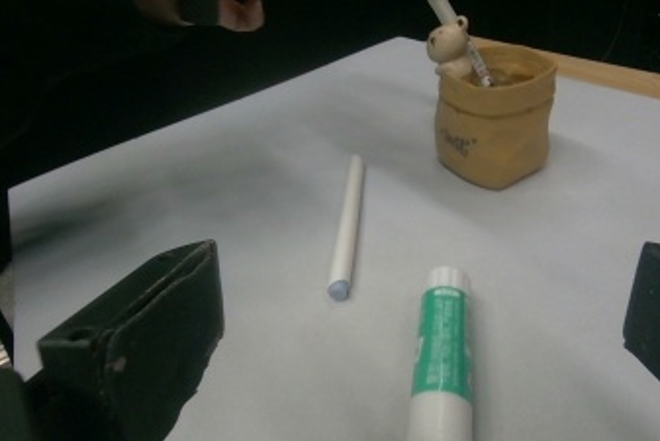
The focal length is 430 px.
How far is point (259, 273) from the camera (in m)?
0.28
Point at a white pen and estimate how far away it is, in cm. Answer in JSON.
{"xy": [349, 218], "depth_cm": 28.8}
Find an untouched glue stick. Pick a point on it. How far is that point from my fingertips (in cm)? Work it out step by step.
Where the fingertips would meet: pixel (413, 259), depth ≈ 11.2 cm
Untouched glue stick: pixel (439, 440), depth ≈ 15.5 cm
Ahead = object depth − fingertip depth = 15.5 − 11.2 = 4.3 cm
Right of the fingertips ≈ 1.3 cm
Down from the fingertips ≈ 6.8 cm
Total distance = √(ahead² + right² + down²) = √(4.3² + 1.3² + 6.8²) = 8.1 cm
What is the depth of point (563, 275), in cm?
23.6
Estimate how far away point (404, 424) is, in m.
0.19
